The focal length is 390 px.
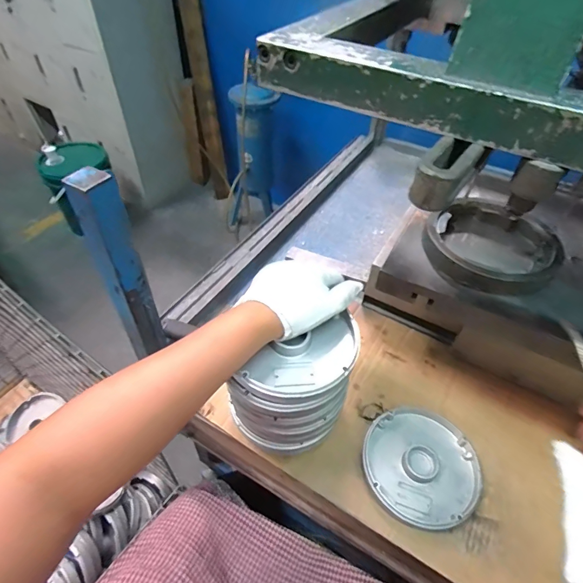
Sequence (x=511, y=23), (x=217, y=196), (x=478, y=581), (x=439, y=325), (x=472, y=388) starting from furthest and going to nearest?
(x=217, y=196) → (x=439, y=325) → (x=472, y=388) → (x=478, y=581) → (x=511, y=23)

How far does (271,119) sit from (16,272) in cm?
126.2

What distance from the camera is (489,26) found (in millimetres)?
248

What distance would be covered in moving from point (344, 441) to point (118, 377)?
0.309 metres

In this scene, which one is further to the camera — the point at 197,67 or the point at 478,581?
the point at 197,67

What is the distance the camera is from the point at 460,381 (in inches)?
22.57

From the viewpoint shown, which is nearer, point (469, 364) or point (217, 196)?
point (469, 364)

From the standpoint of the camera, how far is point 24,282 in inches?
66.05

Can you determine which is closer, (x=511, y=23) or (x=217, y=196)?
(x=511, y=23)

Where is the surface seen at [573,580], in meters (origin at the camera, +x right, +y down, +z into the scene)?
(0.193, 0.198, 0.269)

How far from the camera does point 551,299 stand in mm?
458

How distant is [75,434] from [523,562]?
1.562 feet

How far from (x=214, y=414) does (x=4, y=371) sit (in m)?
1.020

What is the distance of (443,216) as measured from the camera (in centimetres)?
53.8

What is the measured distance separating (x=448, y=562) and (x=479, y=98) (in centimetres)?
46.0

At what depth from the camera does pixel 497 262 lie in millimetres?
515

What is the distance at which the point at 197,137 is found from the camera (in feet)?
6.804

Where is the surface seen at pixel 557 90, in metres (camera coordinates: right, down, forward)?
(0.166, -0.126, 0.246)

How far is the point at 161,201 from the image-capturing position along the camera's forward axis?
2.183 metres

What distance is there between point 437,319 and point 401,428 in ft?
0.623

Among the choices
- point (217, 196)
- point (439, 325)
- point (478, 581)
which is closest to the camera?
point (478, 581)

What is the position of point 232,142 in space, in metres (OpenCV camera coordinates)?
(-0.301, -0.759, 2.004)

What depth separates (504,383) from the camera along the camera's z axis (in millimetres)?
563
